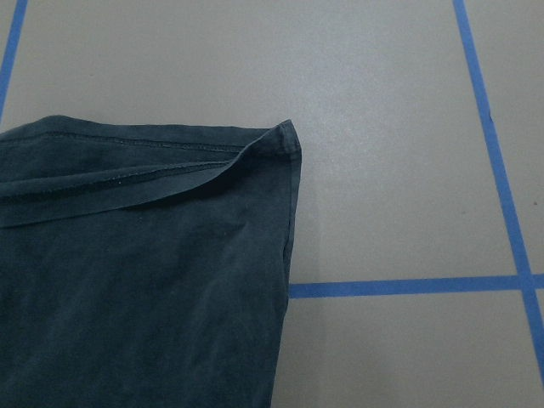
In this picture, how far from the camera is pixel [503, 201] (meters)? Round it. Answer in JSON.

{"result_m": 0.29}

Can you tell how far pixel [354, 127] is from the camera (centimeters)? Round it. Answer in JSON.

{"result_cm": 31}

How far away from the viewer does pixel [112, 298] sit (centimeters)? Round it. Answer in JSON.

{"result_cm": 27}

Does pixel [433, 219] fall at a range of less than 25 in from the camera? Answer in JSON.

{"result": true}

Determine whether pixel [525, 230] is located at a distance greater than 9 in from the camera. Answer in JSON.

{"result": true}

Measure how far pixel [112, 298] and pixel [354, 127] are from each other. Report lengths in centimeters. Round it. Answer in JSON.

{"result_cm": 22}

